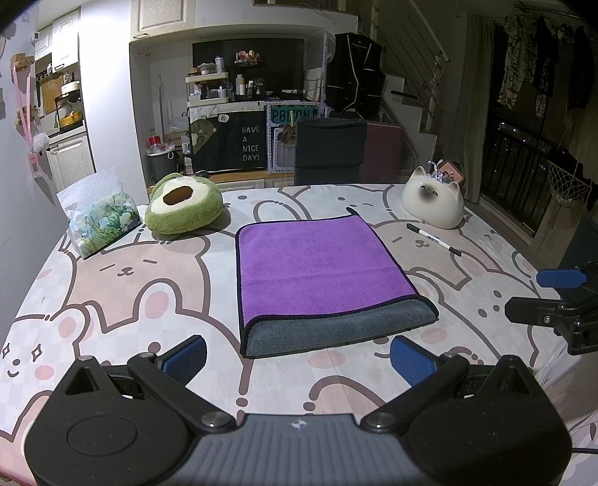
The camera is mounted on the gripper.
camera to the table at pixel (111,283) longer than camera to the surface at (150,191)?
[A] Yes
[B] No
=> B
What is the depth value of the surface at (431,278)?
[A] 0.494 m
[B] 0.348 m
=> A
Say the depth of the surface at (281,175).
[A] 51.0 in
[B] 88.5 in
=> B
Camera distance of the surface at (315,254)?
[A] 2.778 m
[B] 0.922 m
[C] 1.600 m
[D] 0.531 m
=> D
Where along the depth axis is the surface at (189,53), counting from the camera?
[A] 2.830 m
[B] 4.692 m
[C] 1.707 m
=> C
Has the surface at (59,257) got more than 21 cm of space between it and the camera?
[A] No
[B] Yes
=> B
